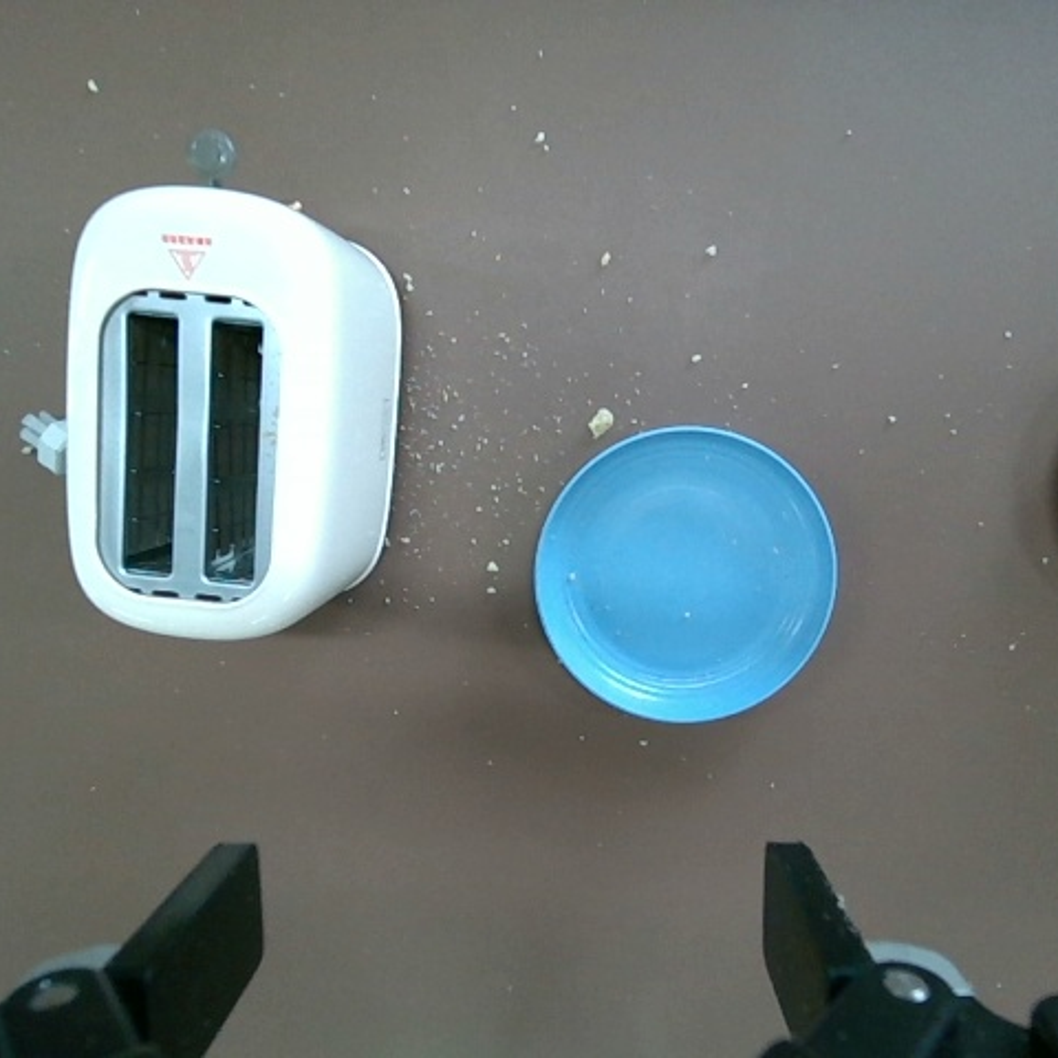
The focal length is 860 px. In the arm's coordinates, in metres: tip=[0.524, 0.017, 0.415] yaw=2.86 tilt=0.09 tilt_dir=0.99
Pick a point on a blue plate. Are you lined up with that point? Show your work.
Blue plate: at (686, 549)
Where the gripper would land: (571, 523)
Error right in the image ≈ 0.076 m
Error up in the image ≈ -0.020 m
Image right, in the arm's axes = (cos(yaw), sin(yaw)) = (cos(2.86), sin(2.86)) = (-0.961, 0.278)
Image up, in the arm's axes = (-sin(yaw), cos(yaw)) = (-0.278, -0.961)
Move = error right * image right + error up * image up = 0.076 * (-0.961, 0.278) + (-0.020) * (-0.278, -0.961) = (-0.067, 0.040) m
New position = tip + move = (0.524, 0.017) + (-0.067, 0.040) = (0.457, 0.057) m
Length of the move = sqrt((-0.067)^2 + 0.040^2) = 0.078 m
Lined up (within 0.02 m)? 0.078 >= 0.02, so no
